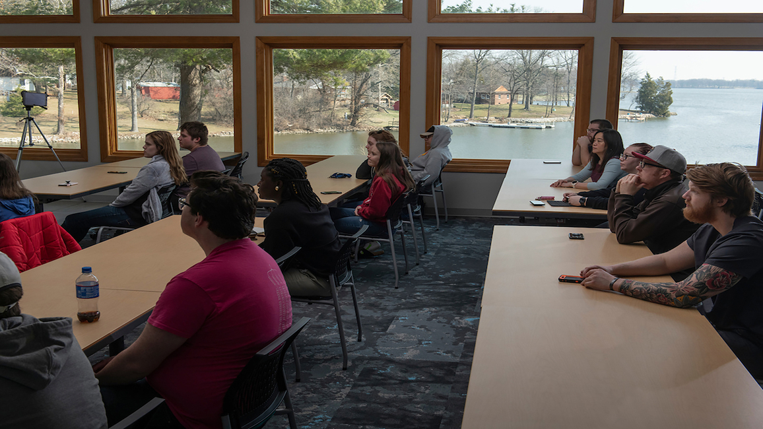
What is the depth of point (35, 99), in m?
7.582
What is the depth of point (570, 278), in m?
2.410
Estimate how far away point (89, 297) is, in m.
1.954
